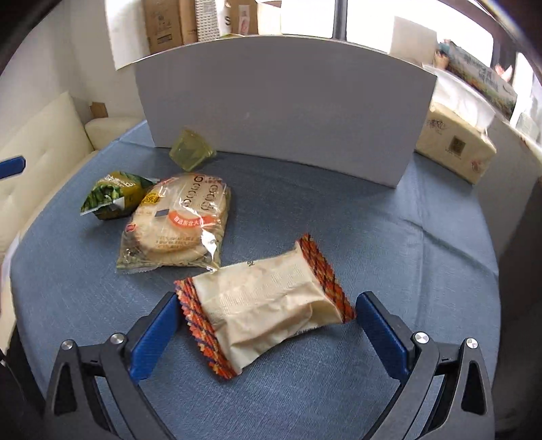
the wafer packet at (268, 305) z-depth: 9.6 cm
farther object (the cracker pack at (180, 225) | the jelly cup at (192, 150)): the jelly cup
the box at (285, 105) depth (from camera): 14.7 cm
measured depth of the green bag at (112, 196): 13.2 cm
the spot at pixel (212, 259) distance from lens: 11.5 cm
